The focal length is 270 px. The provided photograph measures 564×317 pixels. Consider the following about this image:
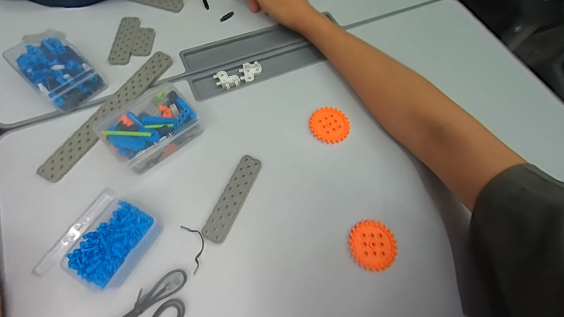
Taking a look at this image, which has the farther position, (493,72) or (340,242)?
(493,72)

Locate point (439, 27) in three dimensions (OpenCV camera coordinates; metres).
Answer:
(0.320, -0.266, 0.545)

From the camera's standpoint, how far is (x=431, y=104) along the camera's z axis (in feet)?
0.94

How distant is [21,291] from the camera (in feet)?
0.79

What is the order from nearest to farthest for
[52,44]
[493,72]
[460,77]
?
[52,44], [493,72], [460,77]

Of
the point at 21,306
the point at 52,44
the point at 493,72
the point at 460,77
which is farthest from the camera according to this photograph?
the point at 460,77

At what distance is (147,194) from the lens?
287 mm

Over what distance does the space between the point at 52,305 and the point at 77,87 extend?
22.9 centimetres

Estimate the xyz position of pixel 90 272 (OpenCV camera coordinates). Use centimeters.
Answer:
(-16.7, 9.9, 23.3)

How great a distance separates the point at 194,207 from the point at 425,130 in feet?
0.86

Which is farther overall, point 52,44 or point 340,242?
point 52,44

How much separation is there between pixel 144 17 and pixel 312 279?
0.43 metres

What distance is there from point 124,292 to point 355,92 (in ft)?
1.11

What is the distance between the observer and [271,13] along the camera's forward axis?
1.281 feet

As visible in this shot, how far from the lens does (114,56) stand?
14.02 inches

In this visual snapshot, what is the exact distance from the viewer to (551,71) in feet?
3.47

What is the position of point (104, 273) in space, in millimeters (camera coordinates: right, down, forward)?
(-156, 101, 235)

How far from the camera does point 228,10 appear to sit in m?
0.41

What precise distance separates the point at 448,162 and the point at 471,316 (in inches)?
5.93

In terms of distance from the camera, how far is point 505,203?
22.0 cm

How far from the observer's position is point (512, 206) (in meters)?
0.22

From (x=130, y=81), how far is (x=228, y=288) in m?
0.28

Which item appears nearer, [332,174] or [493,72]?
[332,174]
